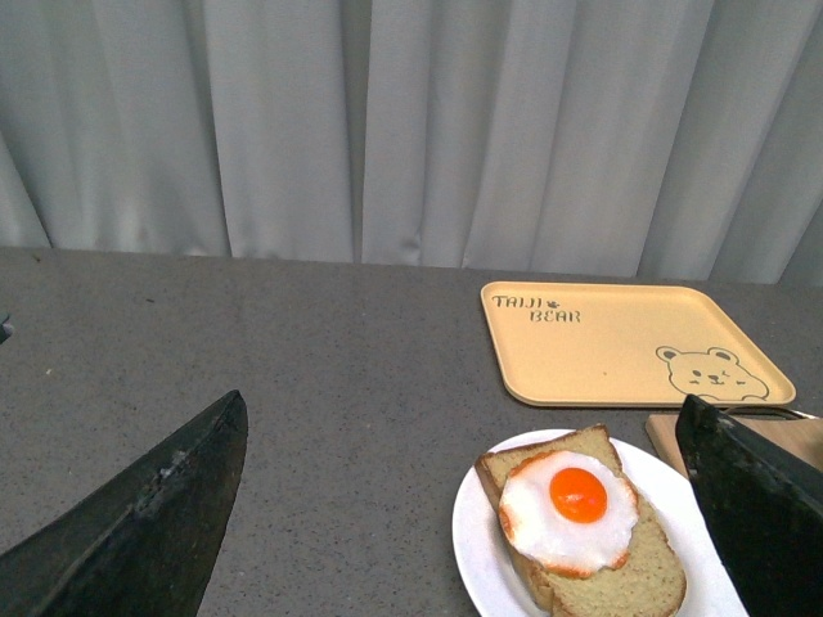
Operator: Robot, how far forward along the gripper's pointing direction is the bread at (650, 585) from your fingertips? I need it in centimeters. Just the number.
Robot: 11.5
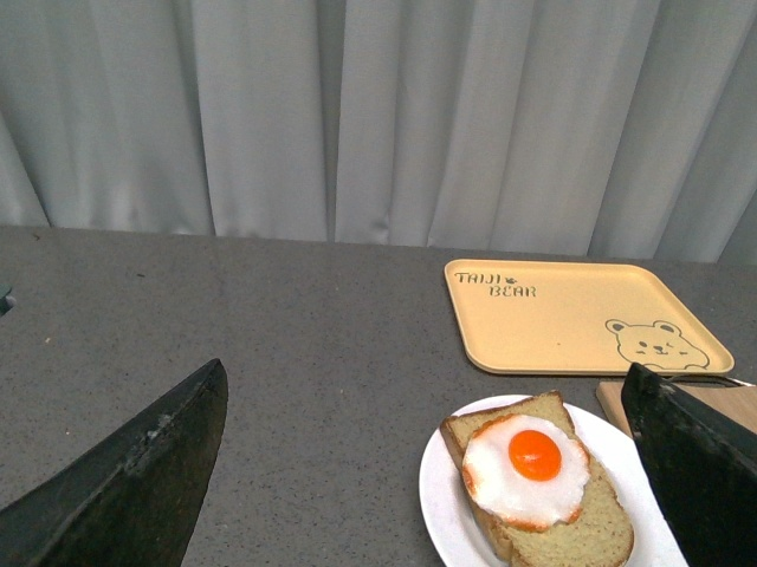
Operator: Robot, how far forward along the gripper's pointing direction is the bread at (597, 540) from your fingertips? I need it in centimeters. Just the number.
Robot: 11.4
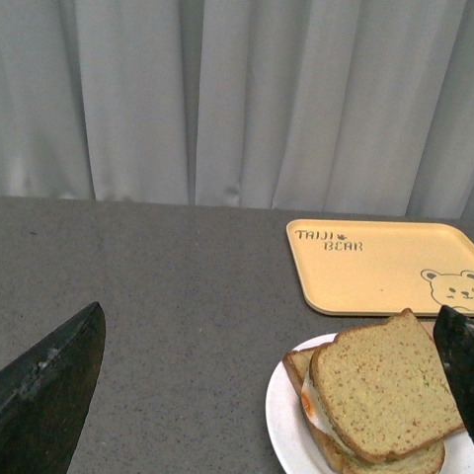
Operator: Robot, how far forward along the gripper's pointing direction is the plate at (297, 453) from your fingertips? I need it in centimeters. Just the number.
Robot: 11.8
